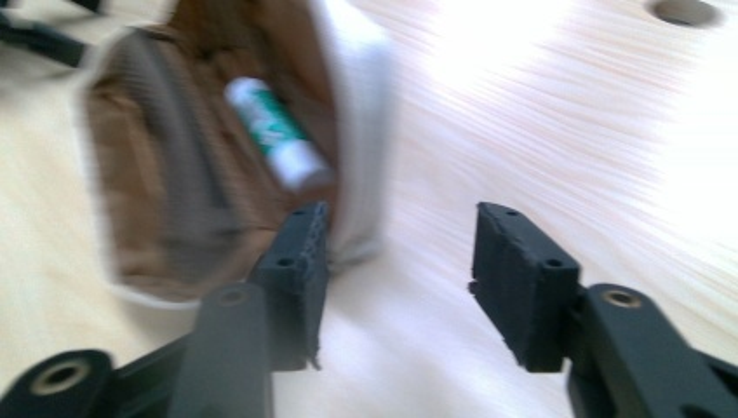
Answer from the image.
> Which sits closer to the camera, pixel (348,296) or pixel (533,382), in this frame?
Of pixel (348,296) and pixel (533,382), the lower depth value goes to pixel (533,382).
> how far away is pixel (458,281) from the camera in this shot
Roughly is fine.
Pixel (458,281) lies at roughly 18 cm from the camera.
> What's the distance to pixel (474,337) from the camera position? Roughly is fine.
By my estimate, pixel (474,337) is 16 cm from the camera.
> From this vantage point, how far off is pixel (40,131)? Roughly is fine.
The z-distance from the camera to pixel (40,131) is 26 cm.
